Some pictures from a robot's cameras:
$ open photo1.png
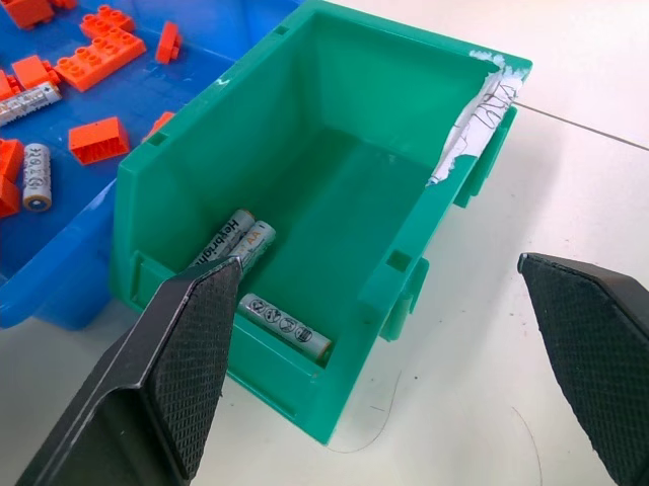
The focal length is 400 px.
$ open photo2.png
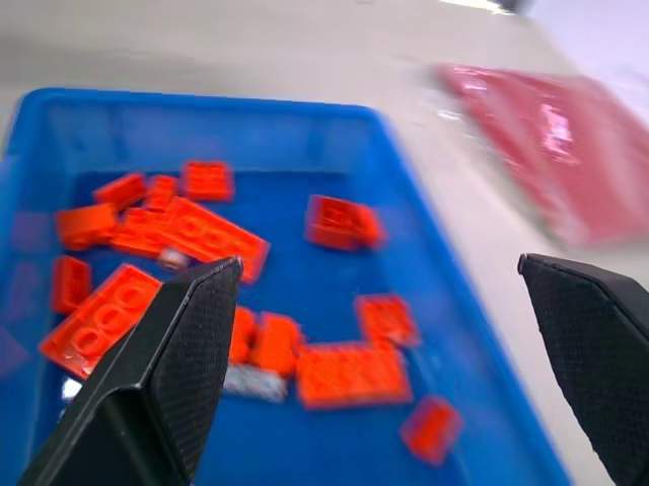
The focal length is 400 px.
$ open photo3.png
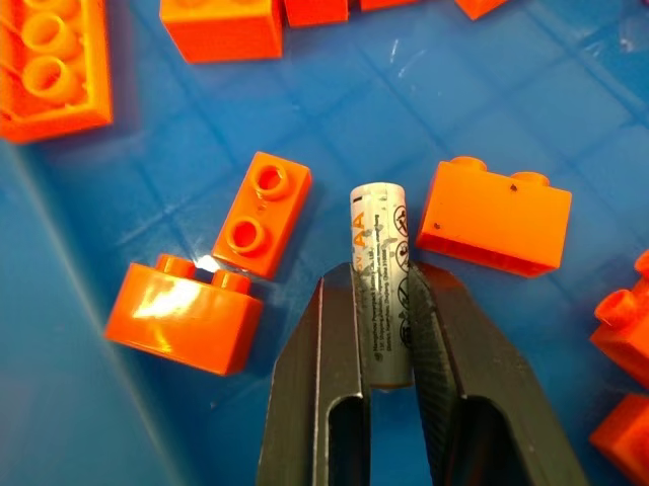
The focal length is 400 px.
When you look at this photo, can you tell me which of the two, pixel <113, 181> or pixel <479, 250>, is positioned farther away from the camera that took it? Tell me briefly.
Probably pixel <113, 181>.
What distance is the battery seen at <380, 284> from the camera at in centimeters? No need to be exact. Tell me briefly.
Estimated at 9 centimetres.
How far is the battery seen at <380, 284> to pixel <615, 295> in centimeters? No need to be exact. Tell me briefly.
Roughly 6 centimetres.
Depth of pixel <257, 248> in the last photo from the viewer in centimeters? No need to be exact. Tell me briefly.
10 centimetres from the camera.
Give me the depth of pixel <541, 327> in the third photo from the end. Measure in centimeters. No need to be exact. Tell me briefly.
It's roughly 9 centimetres from the lens.
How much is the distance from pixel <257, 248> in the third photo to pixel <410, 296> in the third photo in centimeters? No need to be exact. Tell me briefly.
4 centimetres or so.
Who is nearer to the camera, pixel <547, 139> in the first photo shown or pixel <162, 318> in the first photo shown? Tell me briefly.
pixel <162, 318> in the first photo shown
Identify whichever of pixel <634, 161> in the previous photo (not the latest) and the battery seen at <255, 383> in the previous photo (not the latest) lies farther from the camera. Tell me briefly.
Pixel <634, 161> in the previous photo (not the latest).
